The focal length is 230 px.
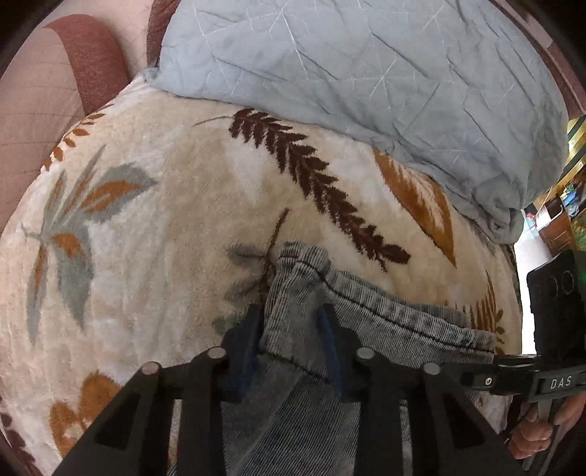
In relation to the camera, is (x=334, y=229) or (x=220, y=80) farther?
(x=220, y=80)

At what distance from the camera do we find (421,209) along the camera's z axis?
0.206 metres

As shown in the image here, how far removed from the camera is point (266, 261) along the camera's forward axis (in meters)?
0.141

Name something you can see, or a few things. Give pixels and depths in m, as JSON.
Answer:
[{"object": "light blue quilted pillow", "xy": [366, 73], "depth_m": 0.175}, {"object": "cream leaf-patterned blanket", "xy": [165, 220], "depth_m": 0.134}]

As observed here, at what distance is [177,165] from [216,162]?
33mm

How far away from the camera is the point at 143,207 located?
13.4 centimetres

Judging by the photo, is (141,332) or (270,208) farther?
(270,208)

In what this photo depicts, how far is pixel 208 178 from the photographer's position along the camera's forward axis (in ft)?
0.517

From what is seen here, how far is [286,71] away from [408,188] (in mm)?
185

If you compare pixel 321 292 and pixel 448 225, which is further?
pixel 448 225

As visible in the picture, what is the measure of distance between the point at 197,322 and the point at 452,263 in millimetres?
234

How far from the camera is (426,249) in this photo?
18.5cm

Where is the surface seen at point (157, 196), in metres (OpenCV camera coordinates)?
(-0.095, -0.040, 0.140)

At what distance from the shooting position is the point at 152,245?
0.125m

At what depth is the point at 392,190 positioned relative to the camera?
207 millimetres

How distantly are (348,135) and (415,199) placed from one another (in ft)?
0.348

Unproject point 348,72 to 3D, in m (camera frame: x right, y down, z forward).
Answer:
(0.063, -0.193, 0.178)

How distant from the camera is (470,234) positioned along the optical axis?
0.218 metres
